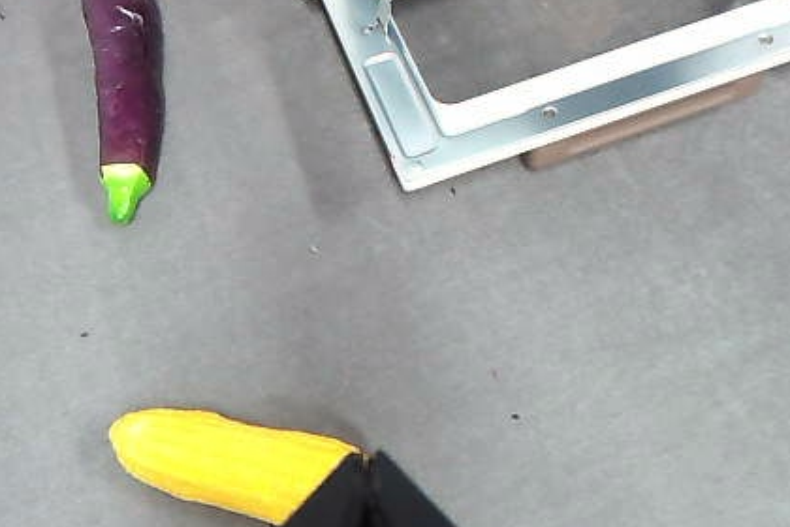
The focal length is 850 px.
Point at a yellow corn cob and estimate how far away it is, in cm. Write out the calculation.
Pixel: (211, 458)
Opposite edges: (220, 504), (238, 421)
Size in the image = sqrt((238 - 220)^2 + (504 - 421)^2) = 85 px
Actual size ≈ 3.9 cm
Distance = focal length * actual size / size in the image = 850 * 3.9 / 85 = 39.0 cm
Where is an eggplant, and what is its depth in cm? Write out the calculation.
Pixel: (123, 23)
Opposite edges: (97, 97), (163, 89)
Size in the image = sqrt((163 - 97)^2 + (97 - 89)^2) = 66 px
Actual size ≈ 4.0 cm
Distance = focal length * actual size / size in the image = 850 * 4.0 / 66 = 51.5 cm
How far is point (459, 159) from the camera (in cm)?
42.9
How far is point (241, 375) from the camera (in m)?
0.452
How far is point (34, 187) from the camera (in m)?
0.512
